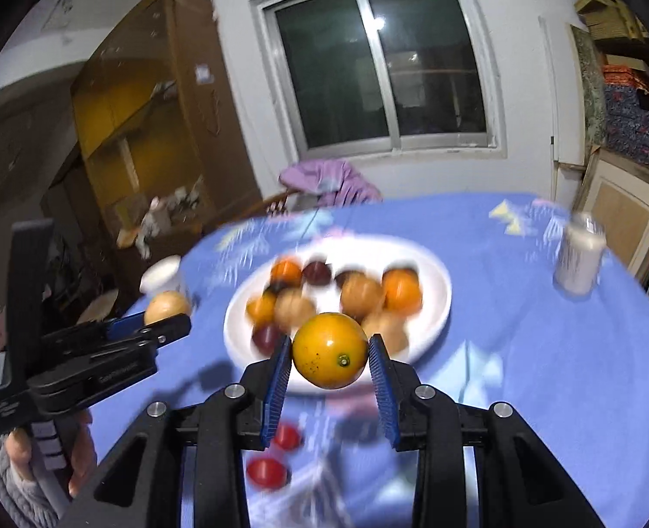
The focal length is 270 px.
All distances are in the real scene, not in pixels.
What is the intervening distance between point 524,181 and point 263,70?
59.30 inches

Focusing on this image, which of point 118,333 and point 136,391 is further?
point 136,391

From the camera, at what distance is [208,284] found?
45.8 centimetres

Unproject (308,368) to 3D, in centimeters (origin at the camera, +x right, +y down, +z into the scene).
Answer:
(-0.7, 4.7, 11.5)

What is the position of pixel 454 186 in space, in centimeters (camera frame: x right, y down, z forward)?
(66.6, -40.5, 122.0)

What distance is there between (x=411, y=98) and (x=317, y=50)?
0.597m

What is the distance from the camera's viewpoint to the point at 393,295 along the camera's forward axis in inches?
10.13

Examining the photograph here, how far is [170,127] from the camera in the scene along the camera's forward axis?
1310 mm

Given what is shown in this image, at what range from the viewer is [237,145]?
1.314m

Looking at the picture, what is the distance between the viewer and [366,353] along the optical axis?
11.9cm

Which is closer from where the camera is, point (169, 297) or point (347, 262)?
point (169, 297)

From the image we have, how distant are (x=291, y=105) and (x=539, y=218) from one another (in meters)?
1.405

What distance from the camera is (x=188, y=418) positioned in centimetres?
6.5

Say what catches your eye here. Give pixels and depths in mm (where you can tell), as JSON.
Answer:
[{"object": "yellow-orange fruit", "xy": [330, 350], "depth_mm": 113}, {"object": "pale can", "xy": [579, 258]}]

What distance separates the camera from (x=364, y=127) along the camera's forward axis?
133.3 centimetres

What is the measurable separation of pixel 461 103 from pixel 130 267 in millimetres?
2151

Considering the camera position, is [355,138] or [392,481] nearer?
[392,481]

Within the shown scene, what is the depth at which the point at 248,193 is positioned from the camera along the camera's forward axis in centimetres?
143.0
